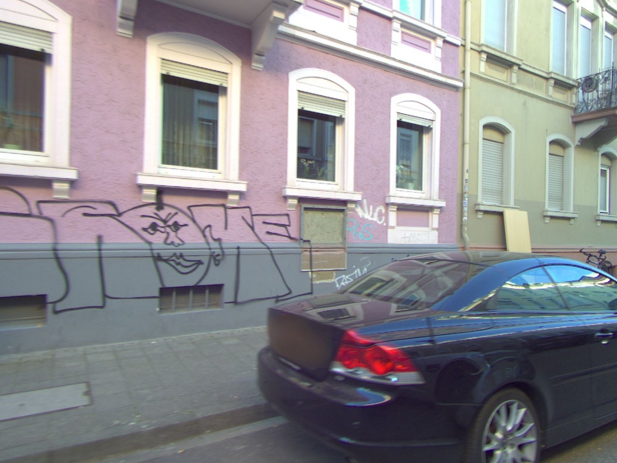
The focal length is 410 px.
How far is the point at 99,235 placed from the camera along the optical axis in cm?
494

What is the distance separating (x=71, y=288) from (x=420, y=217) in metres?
5.91

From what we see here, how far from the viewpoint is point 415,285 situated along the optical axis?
2.83 m

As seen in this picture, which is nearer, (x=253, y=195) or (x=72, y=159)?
(x=72, y=159)

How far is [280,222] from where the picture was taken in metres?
6.28

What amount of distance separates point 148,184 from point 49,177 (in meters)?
1.07

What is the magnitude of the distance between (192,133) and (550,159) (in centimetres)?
919

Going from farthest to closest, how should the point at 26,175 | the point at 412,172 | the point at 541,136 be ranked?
the point at 541,136
the point at 412,172
the point at 26,175

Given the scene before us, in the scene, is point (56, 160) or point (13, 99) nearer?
point (56, 160)

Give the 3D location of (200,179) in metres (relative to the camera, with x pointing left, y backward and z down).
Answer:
(1.46, -5.46, -0.67)

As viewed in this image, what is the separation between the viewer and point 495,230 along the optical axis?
9103 millimetres

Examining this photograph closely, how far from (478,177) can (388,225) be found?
3014mm

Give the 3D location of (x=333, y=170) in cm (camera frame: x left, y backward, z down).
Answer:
(-43, -702, -100)

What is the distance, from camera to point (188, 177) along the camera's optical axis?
5.37m

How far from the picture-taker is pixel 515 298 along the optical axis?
10.1 ft

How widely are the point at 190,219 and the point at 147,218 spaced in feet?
1.79

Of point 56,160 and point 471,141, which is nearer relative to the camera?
point 56,160

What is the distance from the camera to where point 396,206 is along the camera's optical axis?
7.53 metres

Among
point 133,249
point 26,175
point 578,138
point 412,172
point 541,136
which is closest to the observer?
point 26,175

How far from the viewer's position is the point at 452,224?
8377mm

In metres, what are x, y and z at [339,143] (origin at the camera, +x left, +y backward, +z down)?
(-0.53, -7.03, -1.46)

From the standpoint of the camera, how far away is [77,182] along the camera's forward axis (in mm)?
4822

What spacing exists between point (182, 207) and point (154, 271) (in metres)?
0.88
